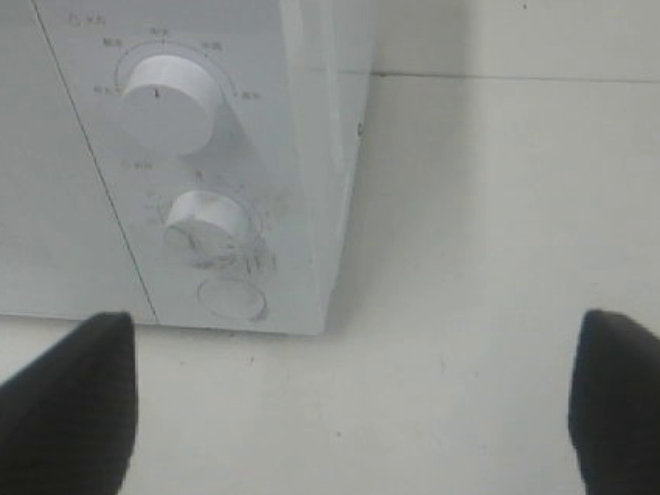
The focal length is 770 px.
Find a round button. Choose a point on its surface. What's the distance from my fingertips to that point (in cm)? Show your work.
Where the fingertips would meet: at (355, 366), depth ≈ 12.0 cm
Round button: at (173, 98), depth ≈ 28.9 cm
Ahead = object depth − fingertip depth = 28.9 − 12.0 = 16.9 cm
Right of the fingertips ≈ -6.8 cm
Down from the fingertips ≈ -5.6 cm
Distance = √(ahead² + right² + down²) = √(16.9² + (-6.8)² + (-5.6)²) = 19.1 cm
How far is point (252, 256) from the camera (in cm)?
37.6
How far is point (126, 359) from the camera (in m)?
0.115
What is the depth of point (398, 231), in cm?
49.0
